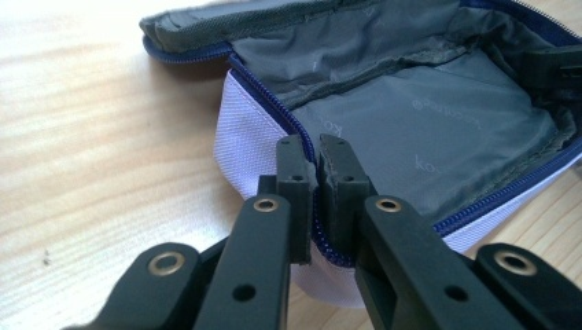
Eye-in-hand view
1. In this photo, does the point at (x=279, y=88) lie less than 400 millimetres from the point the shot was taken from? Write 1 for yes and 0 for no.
1
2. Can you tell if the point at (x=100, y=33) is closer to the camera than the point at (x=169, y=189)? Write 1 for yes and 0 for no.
0
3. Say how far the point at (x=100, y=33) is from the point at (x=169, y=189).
128 millimetres.
